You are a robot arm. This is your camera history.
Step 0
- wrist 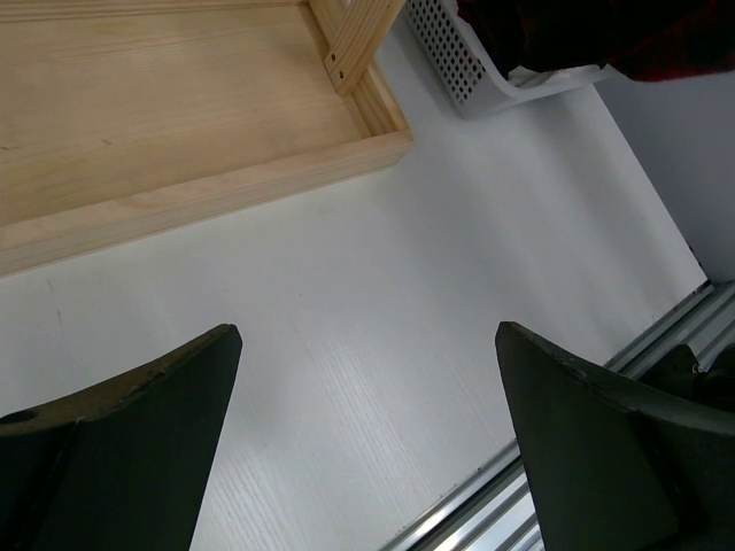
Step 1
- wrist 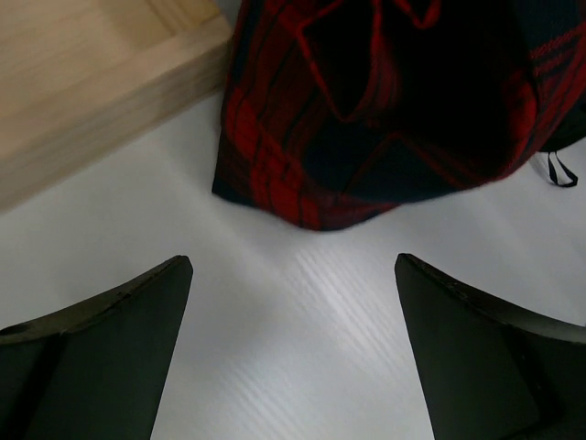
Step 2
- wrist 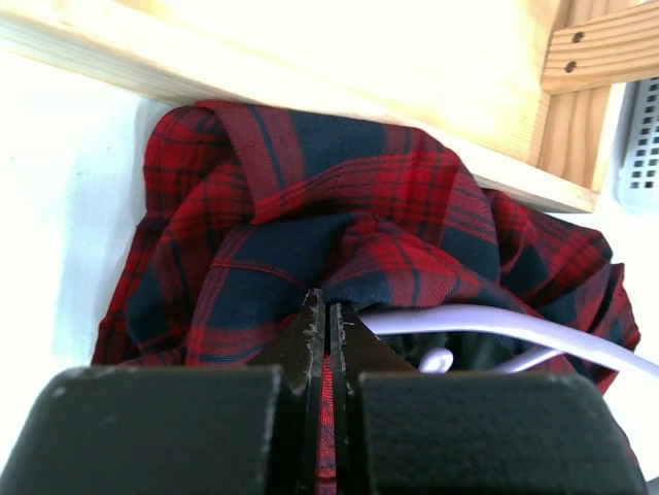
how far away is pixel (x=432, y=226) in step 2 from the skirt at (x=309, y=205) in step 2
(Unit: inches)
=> about 2.7 inches
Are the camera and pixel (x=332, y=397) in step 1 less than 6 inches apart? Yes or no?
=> no
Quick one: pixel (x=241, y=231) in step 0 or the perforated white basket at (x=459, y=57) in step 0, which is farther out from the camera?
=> the perforated white basket at (x=459, y=57) in step 0
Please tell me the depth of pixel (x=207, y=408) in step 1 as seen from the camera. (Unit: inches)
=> about 8.3 inches
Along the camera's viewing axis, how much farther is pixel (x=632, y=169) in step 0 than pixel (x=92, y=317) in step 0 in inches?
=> about 13.4 inches
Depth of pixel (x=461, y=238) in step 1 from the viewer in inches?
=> about 11.1 inches
